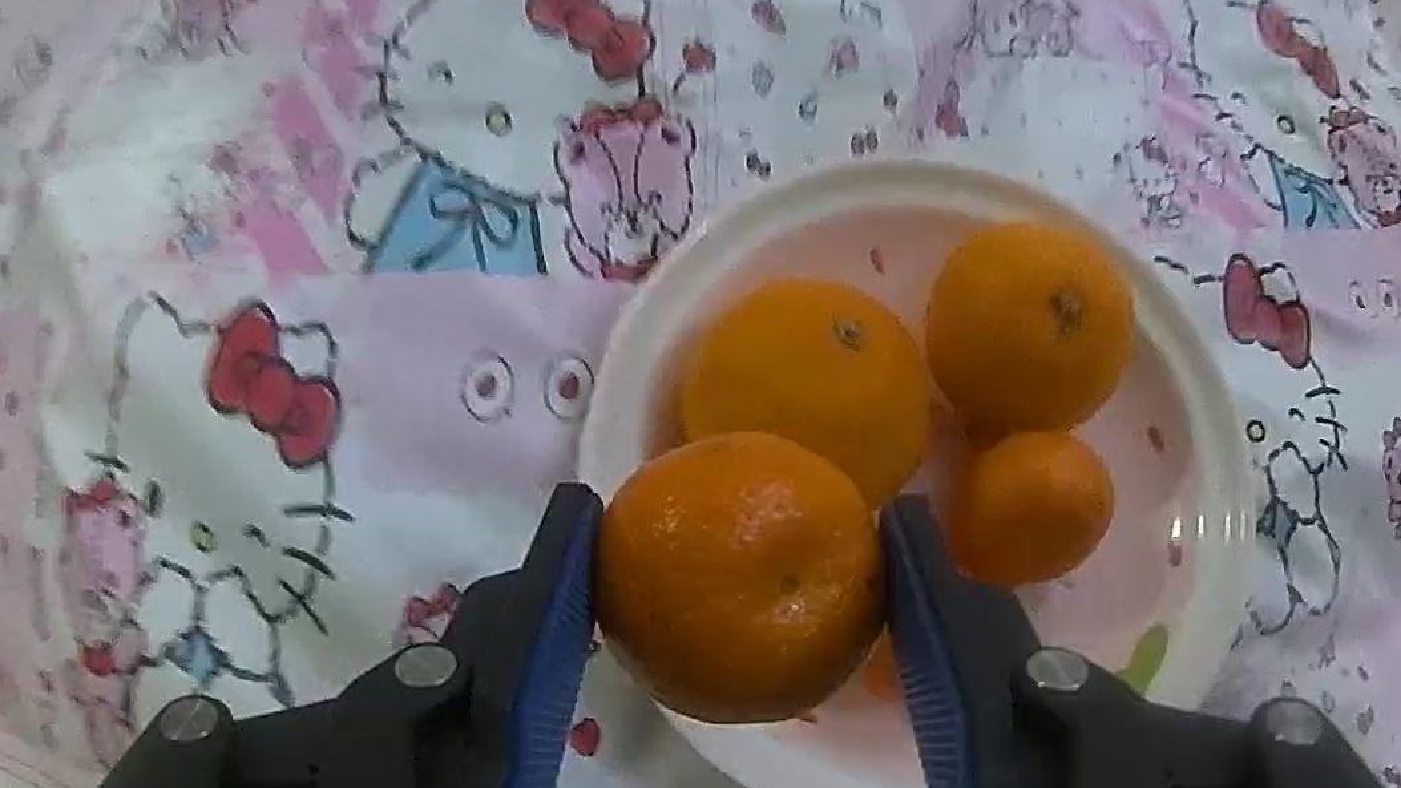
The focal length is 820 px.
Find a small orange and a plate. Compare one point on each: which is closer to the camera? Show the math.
Small orange: at (735, 548), depth ≈ 9.9 cm
Plate: at (868, 225), depth ≈ 24.6 cm
Compare the depths: 9.9 < 24.6
Closer: small orange
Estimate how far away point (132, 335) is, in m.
0.186
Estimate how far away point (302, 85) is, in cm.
23.1
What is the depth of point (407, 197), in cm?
22.6
